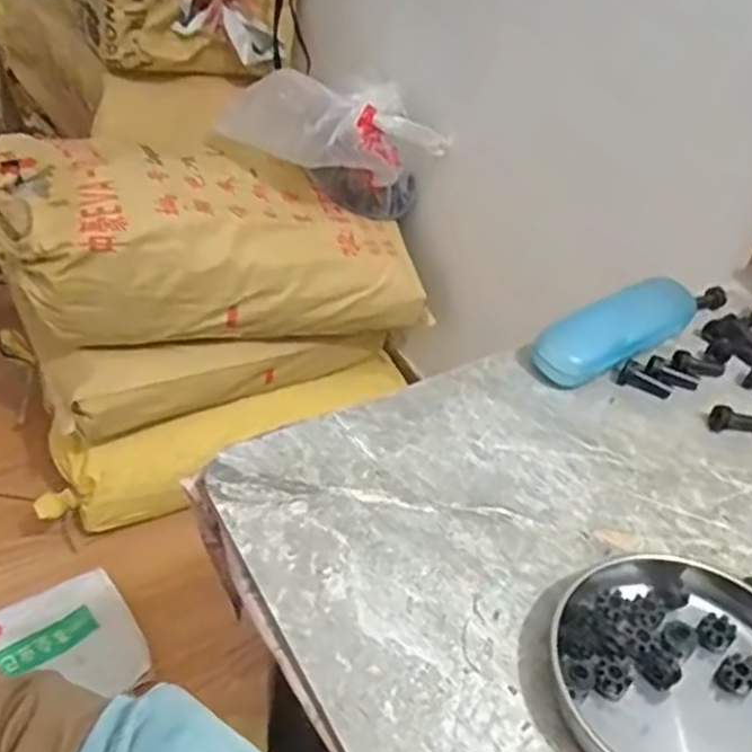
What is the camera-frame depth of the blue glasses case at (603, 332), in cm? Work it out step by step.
Opposite edges: (536, 370), (689, 290)
Real size across the line of sight ≈ 12.9 cm
Apparent size = √((689 − 536)² + (370 − 290)²) = 173 px
Focal length ≈ 810 px
Depth = focal length × real size ÷ apparent size = 810 × 12.9 ÷ 173 = 60.4 cm
